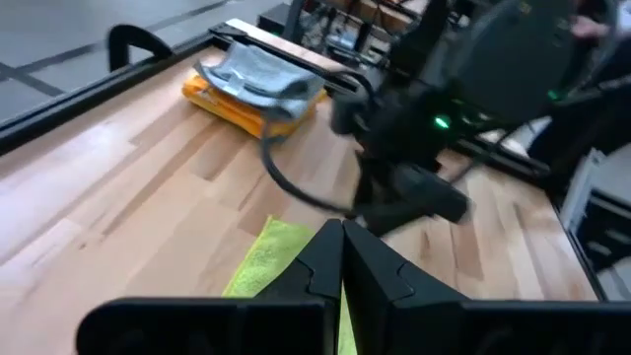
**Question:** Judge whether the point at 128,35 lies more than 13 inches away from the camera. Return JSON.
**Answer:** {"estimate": true}

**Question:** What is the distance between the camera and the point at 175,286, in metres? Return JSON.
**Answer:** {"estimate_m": 0.280}

